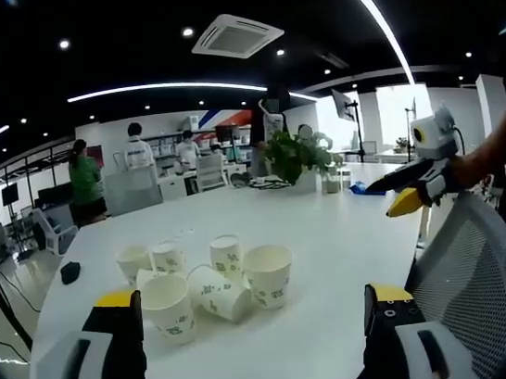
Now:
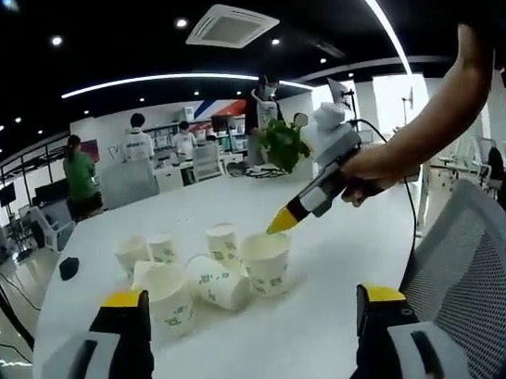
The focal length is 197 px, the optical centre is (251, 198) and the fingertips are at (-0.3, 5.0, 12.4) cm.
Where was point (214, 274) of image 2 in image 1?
[216, 285]
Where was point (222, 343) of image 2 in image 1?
[223, 353]
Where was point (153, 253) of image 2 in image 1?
[156, 262]
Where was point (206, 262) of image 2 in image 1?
[208, 273]
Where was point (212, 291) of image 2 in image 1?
[214, 302]
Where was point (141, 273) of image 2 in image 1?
[143, 281]
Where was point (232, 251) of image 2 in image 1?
[234, 263]
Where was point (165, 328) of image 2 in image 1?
[166, 337]
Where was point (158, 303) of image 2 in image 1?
[160, 312]
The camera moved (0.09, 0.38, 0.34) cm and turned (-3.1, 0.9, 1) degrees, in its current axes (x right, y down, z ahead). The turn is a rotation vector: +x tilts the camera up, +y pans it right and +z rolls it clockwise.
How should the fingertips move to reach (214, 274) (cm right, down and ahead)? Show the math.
Match in image 1: (216, 285)
Lens distortion: small
Corrected for the turn = (216, 285) rotated by (3.1, -0.9, -1) degrees = (215, 273)
Disparity in x = 215 - 214 = 1 px, too small to triangulate
Depth ~ 25.1 cm
Right of the camera ~ -5.0 cm
Down from the camera ~ 10.4 cm
Offset = (right, down, depth) - fingertips = (-5.0, 10.4, 25.1) - (-0.3, 5.0, 12.4) = (-4.7, 5.4, 12.7) cm
If I closed now, would that point be between the fingertips? no
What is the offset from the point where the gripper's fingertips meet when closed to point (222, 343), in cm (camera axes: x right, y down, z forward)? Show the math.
Match in image 1: (223, 353)
Lens distortion: too large to triangulate
Depth ~ 19.7 cm
Right of the camera ~ -3.6 cm
Down from the camera ~ 18.2 cm
Offset = (right, down, depth) - fingertips = (-3.6, 18.2, 19.7) - (-0.3, 5.0, 12.4) = (-3.3, 13.2, 7.3) cm
If I closed now, would that point be between the fingertips? no
